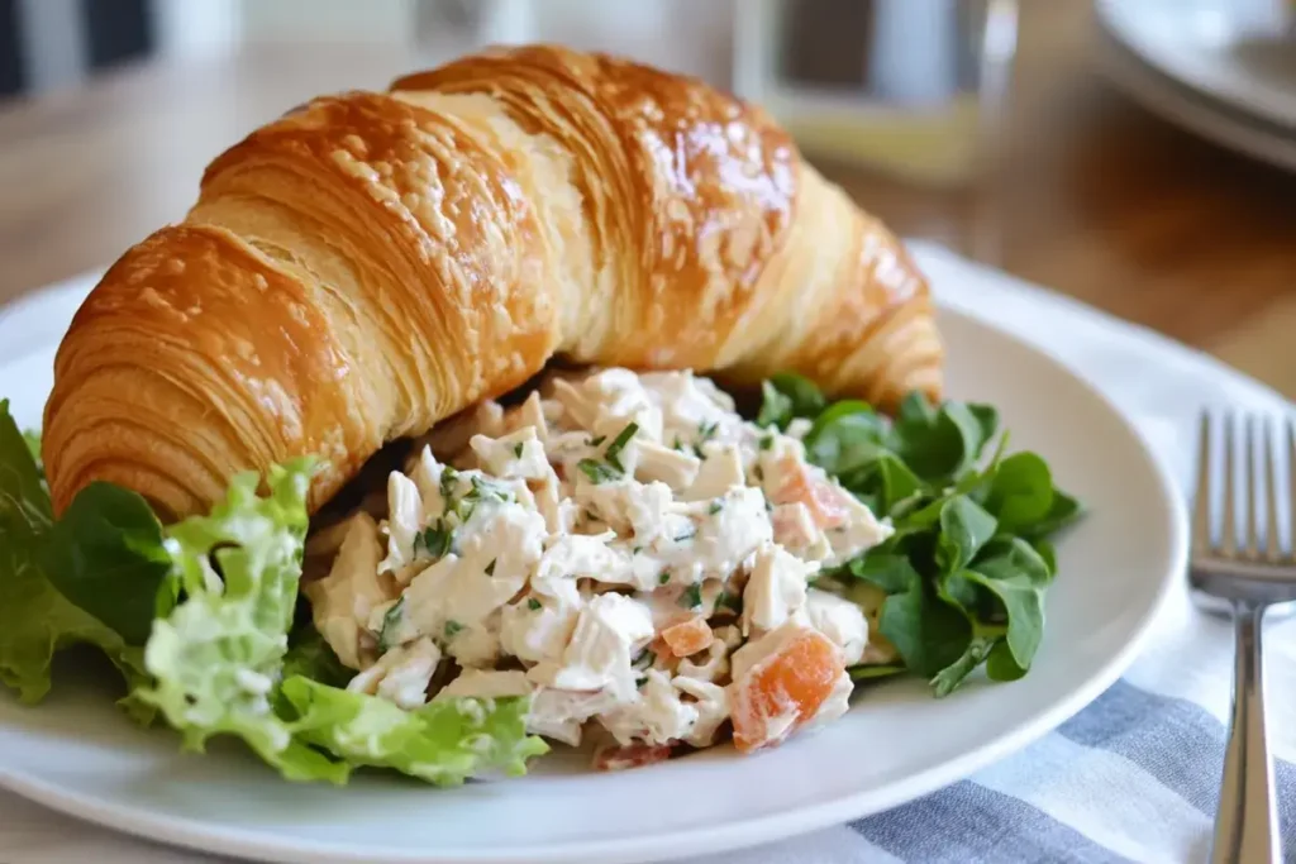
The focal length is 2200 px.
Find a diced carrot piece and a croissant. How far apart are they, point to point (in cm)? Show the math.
Diced carrot piece: at (785, 691), depth ≈ 39.1 cm
Croissant: at (471, 272), depth ≈ 42.7 cm
Gap across the image ≈ 9.7 cm
Depth gap = 42.7 - 39.1 = 3.6 cm
Straight-line distance = √(gap across the image² + depth gap²) = √(9.7² + 3.6²) = 10.3 cm
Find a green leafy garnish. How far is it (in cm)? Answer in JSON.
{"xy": [939, 528], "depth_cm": 44.3}
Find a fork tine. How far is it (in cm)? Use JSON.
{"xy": [1251, 485], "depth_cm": 48.5}
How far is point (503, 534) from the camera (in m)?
0.40
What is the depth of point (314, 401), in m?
0.41
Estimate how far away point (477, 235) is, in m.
0.43
